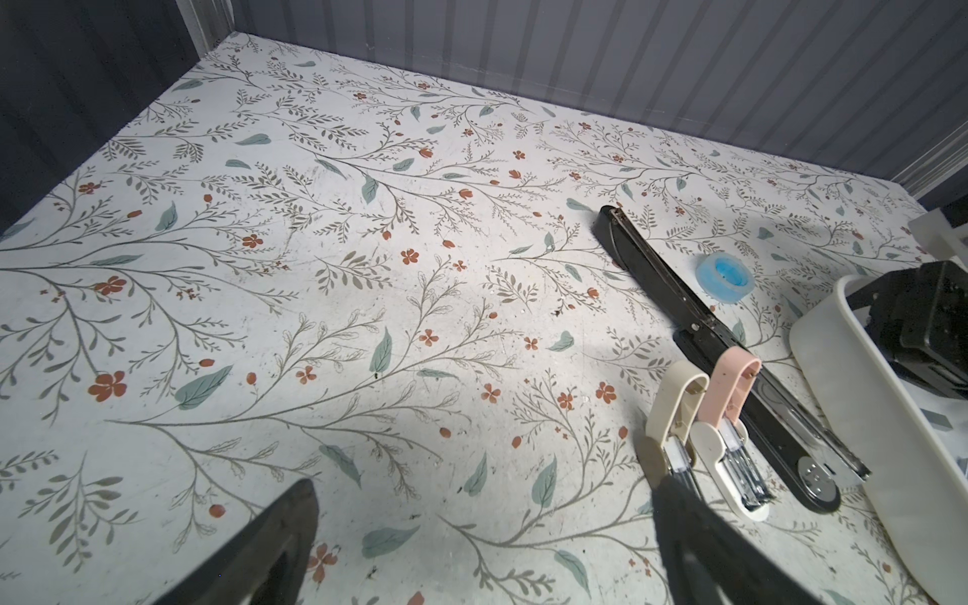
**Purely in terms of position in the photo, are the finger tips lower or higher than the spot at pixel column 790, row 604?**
higher

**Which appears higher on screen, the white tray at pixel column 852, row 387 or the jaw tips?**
the white tray at pixel column 852, row 387

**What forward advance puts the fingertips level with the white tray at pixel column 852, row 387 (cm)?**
15

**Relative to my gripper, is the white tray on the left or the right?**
right

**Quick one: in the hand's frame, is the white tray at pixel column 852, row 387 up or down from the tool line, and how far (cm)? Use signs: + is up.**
-9

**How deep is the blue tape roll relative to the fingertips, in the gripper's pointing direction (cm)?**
28

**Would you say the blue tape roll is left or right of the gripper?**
right

